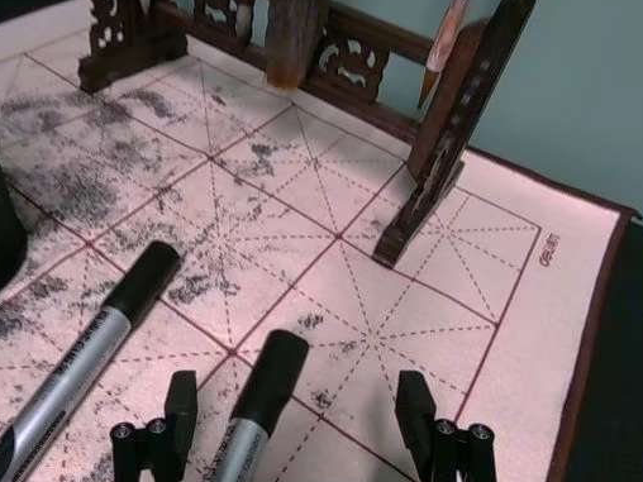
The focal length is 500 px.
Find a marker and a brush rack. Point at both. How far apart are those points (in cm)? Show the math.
Marker: pixel (22, 444), depth ≈ 18.3 cm
Brush rack: pixel (132, 39), depth ≈ 37.8 cm
Offset in the image plane ≈ 22.5 cm
Depth offset = 37.8 − 18.3 = 19.5 cm
Total distance = √(offset in the image plane² + depth offset²) = √(22.5² + 19.5²) = 29.8 cm
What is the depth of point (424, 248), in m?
0.300
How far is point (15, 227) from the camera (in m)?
0.252
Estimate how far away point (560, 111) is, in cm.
34.4
